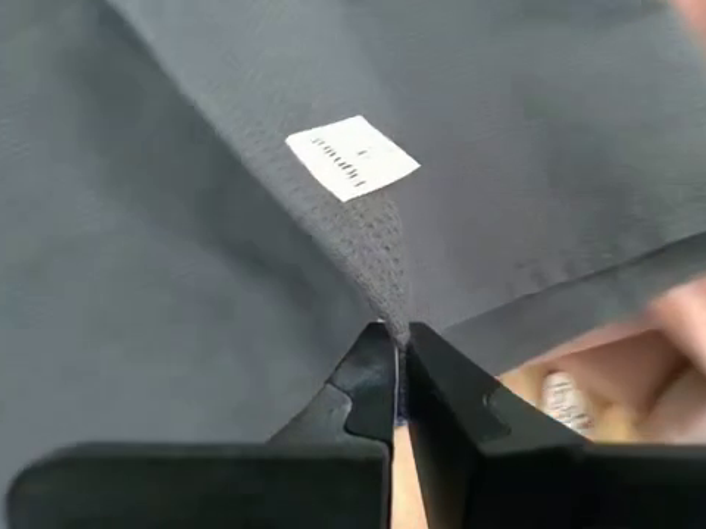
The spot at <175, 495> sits 0.03 metres from the camera.
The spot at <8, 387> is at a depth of 0.20 metres.
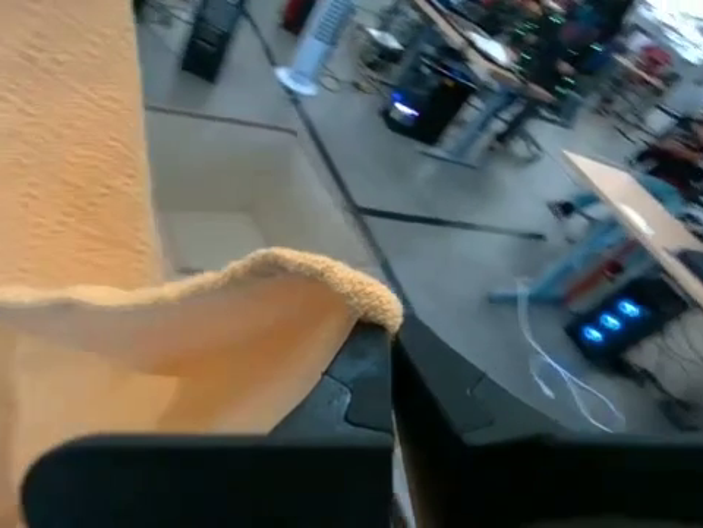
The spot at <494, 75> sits 3.21 metres from the camera.
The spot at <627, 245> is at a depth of 2.84 metres.
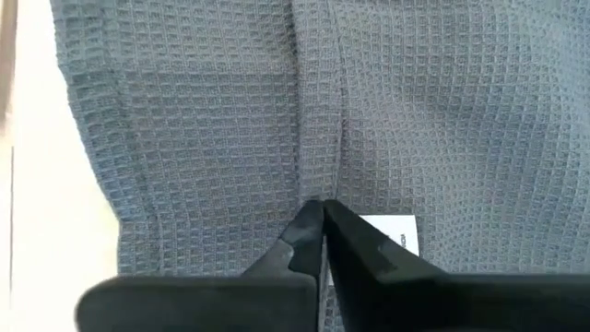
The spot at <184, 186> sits 0.10 metres from the camera.
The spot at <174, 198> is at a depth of 0.10 metres.
